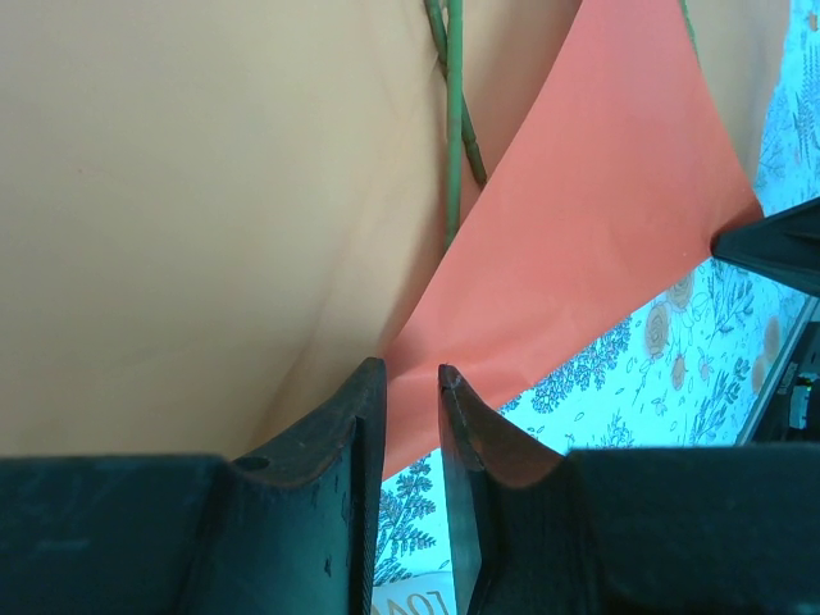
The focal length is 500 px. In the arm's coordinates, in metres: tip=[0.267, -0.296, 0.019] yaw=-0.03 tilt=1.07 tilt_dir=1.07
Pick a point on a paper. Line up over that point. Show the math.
Paper: at (607, 197)
Spot straight below the gripper: (392, 369)
Gap right in the image ≈ 0.109 m
Gap up in the image ≈ 0.068 m
Image right, in the arm's axes = (cos(yaw), sin(yaw)) = (cos(-0.03), sin(-0.03)) = (1.000, -0.030)
Image up, in the arm's axes = (-sin(yaw), cos(yaw)) = (0.030, 1.000)
Move = gap right * image right + gap up * image up = 0.109 * (1.000, -0.030) + 0.068 * (0.030, 1.000) = (0.111, 0.065) m
New position = tip + move = (0.267, -0.296) + (0.111, 0.065) = (0.378, -0.231) m
Length of the move = sqrt(0.111^2 + 0.065^2) = 0.129 m
Lined up already (within 0.02 m)? 0.129 >= 0.02, so no
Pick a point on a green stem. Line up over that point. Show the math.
Green stem: at (442, 54)
Spot straight below the gripper: (392, 369)
Gap right in the image ≈ 0.017 m
Gap up in the image ≈ 0.103 m
Image right, in the arm's axes = (cos(yaw), sin(yaw)) = (cos(-0.03), sin(-0.03)) = (1.000, -0.030)
Image up, in the arm's axes = (-sin(yaw), cos(yaw)) = (0.030, 1.000)
Move = gap right * image right + gap up * image up = 0.017 * (1.000, -0.030) + 0.103 * (0.030, 1.000) = (0.020, 0.102) m
New position = tip + move = (0.267, -0.296) + (0.020, 0.102) = (0.287, -0.194) m
Length of the move = sqrt(0.020^2 + 0.102^2) = 0.104 m
Lined up already (within 0.02 m)? 0.104 >= 0.02, so no
